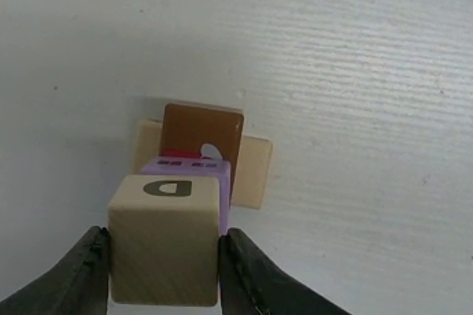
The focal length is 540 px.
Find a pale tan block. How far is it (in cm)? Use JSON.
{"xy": [166, 236], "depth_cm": 14.3}
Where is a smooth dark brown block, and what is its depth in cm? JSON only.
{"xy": [196, 130], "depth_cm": 20.2}
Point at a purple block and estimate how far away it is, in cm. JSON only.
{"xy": [162, 165], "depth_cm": 19.1}
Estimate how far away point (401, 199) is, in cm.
23.6
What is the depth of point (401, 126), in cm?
23.2
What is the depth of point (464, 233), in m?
0.235
